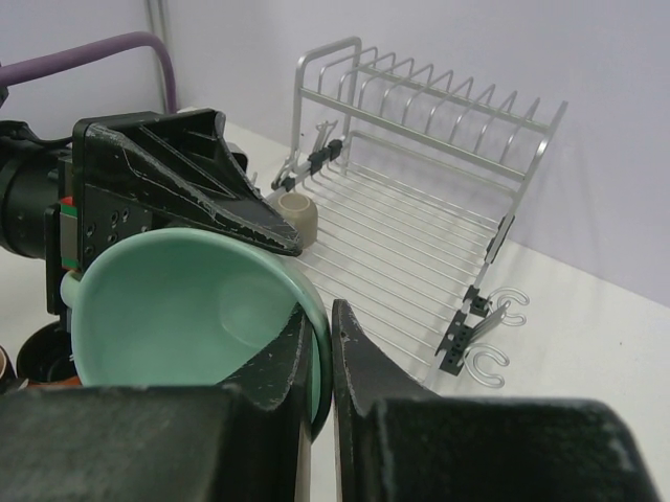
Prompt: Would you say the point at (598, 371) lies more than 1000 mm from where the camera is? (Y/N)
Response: N.

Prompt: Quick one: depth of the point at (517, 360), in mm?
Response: Approximately 497 mm.

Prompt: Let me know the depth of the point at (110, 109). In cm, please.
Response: Approximately 80.1 cm.

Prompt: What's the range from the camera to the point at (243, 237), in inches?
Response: Approximately 5.7 in.

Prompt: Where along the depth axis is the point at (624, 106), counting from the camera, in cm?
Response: Approximately 49.7 cm.

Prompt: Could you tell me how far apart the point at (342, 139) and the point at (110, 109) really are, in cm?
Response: Approximately 47.8 cm.

